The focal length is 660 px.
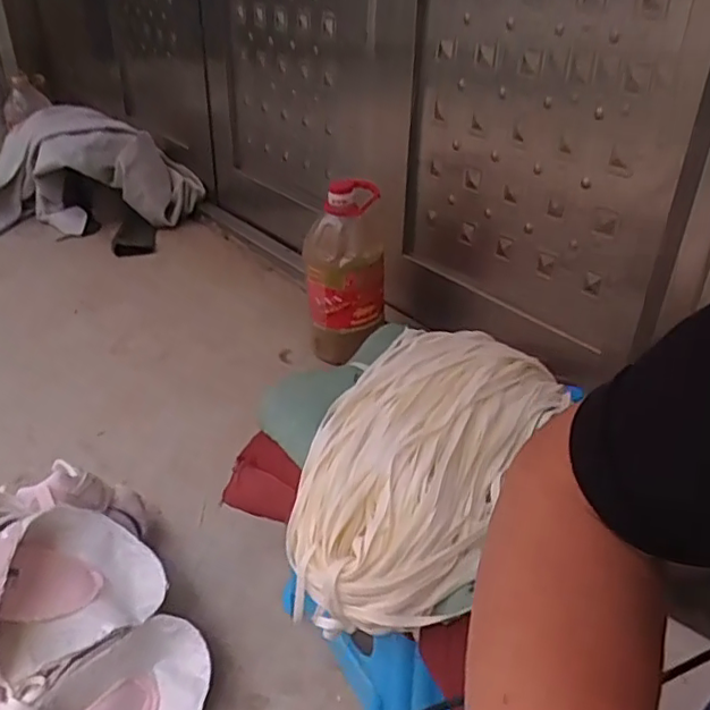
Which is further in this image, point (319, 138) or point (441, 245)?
point (319, 138)

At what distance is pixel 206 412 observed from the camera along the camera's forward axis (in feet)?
4.328

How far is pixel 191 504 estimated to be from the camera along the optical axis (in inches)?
40.43

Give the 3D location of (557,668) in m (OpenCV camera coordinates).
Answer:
(0.072, 0.112, 0.236)

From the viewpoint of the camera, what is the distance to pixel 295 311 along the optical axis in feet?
5.164

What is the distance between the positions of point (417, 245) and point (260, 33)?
26.22 inches

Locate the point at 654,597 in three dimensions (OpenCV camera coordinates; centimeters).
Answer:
(11.0, 8.9, 24.2)

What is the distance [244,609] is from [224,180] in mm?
1350

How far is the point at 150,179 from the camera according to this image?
1905 millimetres

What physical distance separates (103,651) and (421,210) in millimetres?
991

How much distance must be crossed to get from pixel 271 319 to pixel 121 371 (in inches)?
13.88

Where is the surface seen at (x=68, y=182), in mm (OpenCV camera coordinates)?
(-788, -476, 1824)

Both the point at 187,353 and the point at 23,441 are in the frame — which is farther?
the point at 187,353

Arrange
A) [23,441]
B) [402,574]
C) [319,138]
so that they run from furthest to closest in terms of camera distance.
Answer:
[319,138], [23,441], [402,574]

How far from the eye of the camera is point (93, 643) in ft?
2.211

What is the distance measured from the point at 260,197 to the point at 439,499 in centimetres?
143.9

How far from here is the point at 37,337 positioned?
147.0cm

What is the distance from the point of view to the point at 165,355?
4.744 ft

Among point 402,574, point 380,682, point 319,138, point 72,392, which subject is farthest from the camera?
point 319,138

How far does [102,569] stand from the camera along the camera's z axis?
750 mm

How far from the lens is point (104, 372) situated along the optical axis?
1.399m

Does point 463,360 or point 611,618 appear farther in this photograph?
point 463,360

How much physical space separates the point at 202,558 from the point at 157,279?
2.947ft
